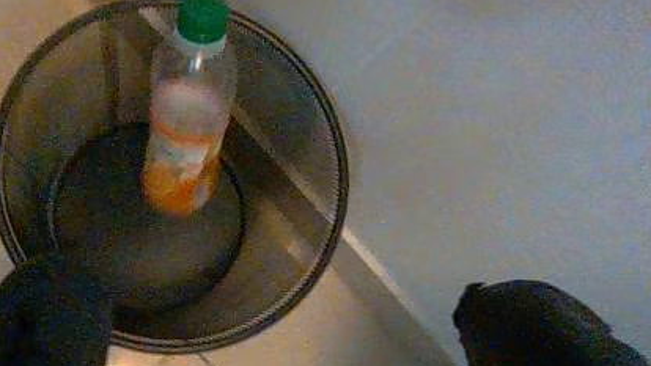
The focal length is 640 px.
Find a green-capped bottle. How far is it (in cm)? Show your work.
Pixel: (184, 110)
Opposite edges: (150, 100), (231, 106)
Span in the image = sqrt((231 - 150)**2 + (106 - 100)**2) = 81 px
Real span ~ 5.8 cm
Distance = focal length * real span / span in the image = 640 * 5.8 / 81 = 45.8 cm
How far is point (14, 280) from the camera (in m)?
0.08
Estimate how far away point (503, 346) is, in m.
0.09
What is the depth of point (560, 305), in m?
0.09
